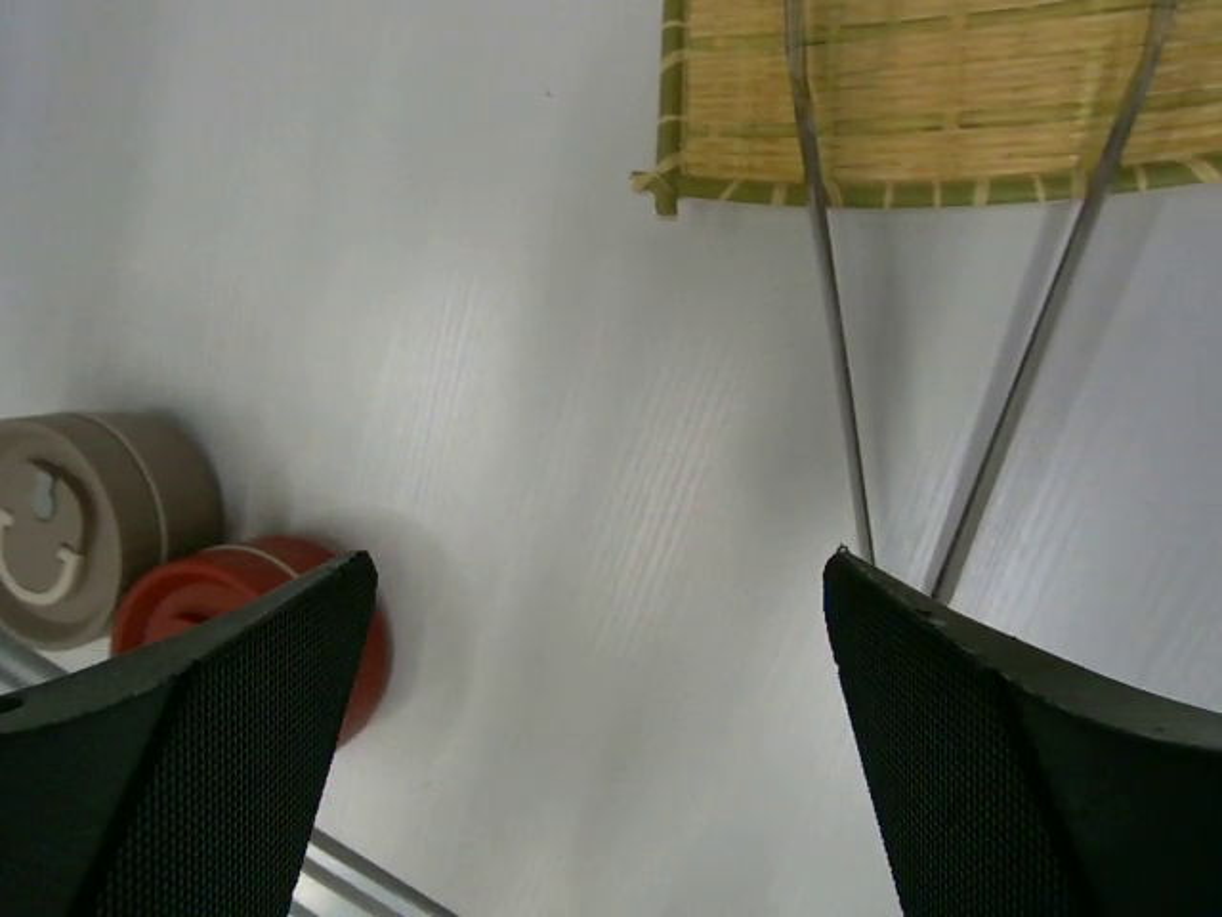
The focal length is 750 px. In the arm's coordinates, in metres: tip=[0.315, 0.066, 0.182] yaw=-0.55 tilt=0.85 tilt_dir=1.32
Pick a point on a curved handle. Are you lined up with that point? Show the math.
Curved handle: at (69, 562)
Going straight down, the gripper lands at: (727, 485)
Offset right in the picture ~ -0.301 m
Offset up in the picture ~ -0.043 m
Picture right, in the arm's axes = (cos(yaw), sin(yaw)) = (cos(-0.55), sin(-0.55)) = (0.853, -0.523)
Picture up, in the arm's axes = (-sin(yaw), cos(yaw)) = (0.523, 0.853)
Move = offset right * picture right + offset up * picture up = -0.301 * (0.853, -0.523) + (-0.043) * (0.523, 0.853) = (-0.279, 0.121) m
New position = tip + move = (0.315, 0.066) + (-0.279, 0.121) = (0.036, 0.187) m
Length of the move = sqrt((-0.279)**2 + 0.121**2) = 0.304 m
Lined up (within 0.02 m)? 0.304 >= 0.02, so no
